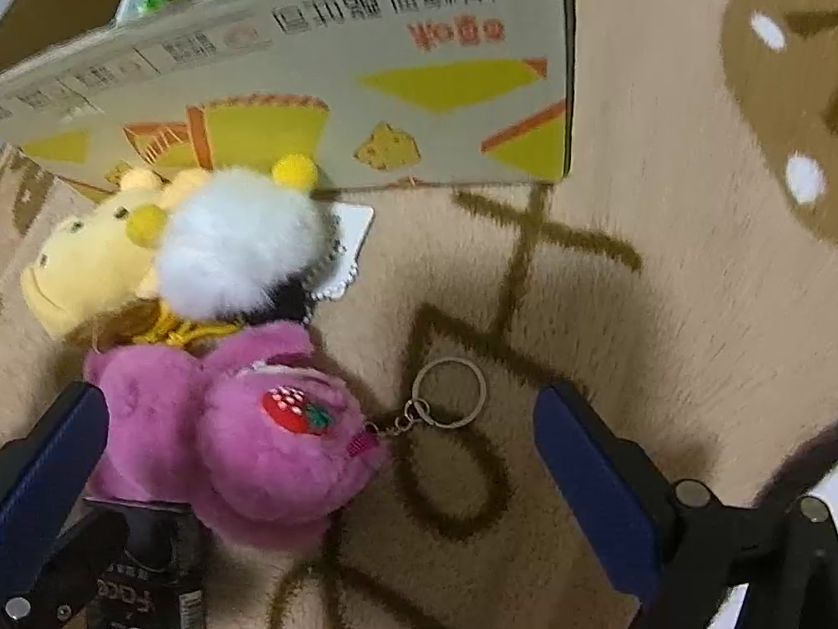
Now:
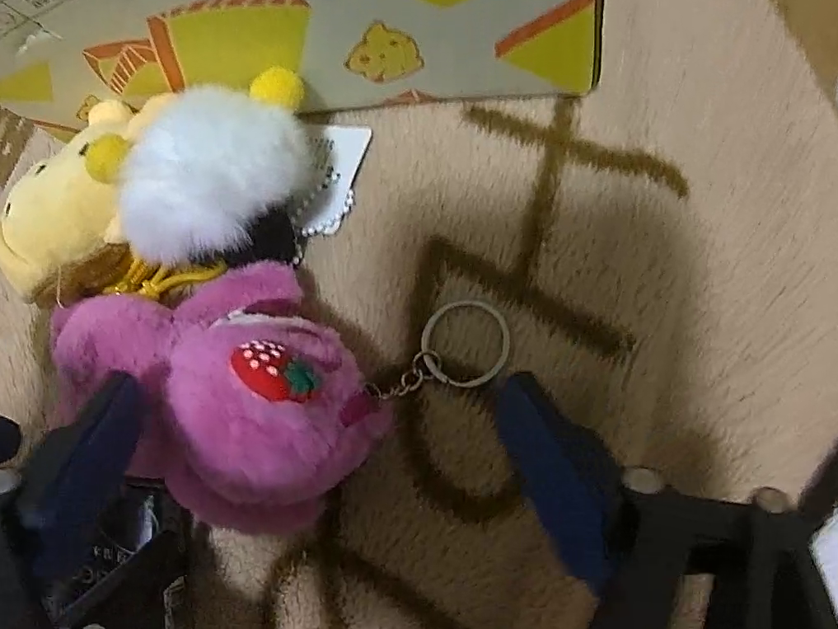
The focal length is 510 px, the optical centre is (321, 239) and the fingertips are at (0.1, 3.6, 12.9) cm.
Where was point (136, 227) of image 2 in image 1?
[172, 288]
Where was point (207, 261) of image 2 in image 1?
[232, 319]
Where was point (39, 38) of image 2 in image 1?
[85, 111]
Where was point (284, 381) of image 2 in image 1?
[306, 418]
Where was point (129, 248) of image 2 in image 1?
[159, 303]
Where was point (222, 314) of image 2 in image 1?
[246, 364]
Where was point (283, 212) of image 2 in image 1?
[298, 280]
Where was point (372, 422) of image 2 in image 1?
[372, 455]
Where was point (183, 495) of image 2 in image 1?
[207, 517]
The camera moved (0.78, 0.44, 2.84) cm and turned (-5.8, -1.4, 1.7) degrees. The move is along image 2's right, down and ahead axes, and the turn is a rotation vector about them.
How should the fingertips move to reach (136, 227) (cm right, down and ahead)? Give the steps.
Match in image 1: (172, 288)
Lens distortion: small
With the camera's turn undone = (172, 288) rotated by (5.8, 1.4, -1.7) degrees = (187, 240)
Shift in x = 187 - 136 = 51 px
Pixels from centre = 187 - 321 = -134 px
Depth = (focal length * move right - pixels from centre * move ahead) / shift = (510 * 0.78 - (-134) * 2.84) / 51 = (397.8 - (-380.56)) / 51 = 778.36 / 51 = 15.3 cm
Right of the camera ≈ -5.8 cm
Down from the camera ≈ -0.4 cm
Offset = (right, down, depth) - fingertips = (-5.8, -0.4, 15.3) - (0.1, 3.6, 12.9) = (-5.9, -4.0, 2.4) cm
Is that point where the fingertips would close? no
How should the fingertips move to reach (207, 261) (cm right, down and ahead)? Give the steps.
Match in image 1: (232, 319)
Lens distortion: small
With the camera's turn undone = (232, 319) rotated by (5.8, 1.4, -1.7) degrees = (247, 269)
Shift in x = 247 - 207 = 40 px
Pixels from centre = 247 - 321 = -74 px
Depth = (focal length * move right - pixels from centre * move ahead) / shift = (510 * 0.78 - (-74) * 2.84) / 40 = (397.8 - (-210.16)) / 40 = 607.96 / 40 = 15.2 cm
Right of the camera = (x - centre x) * depth / focal length = (207 - 321) * 15.2 / 510 = -3.4 cm
Down from the camera = (y - centre y) * depth / focal length = (261 - 239) * 15.2 / 510 = 0.7 cm
Offset = (right, down, depth) - fingertips = (-3.4, 0.7, 15.2) - (0.1, 3.6, 12.9) = (-3.5, -2.9, 2.3) cm
Is that point where the fingertips would close? no
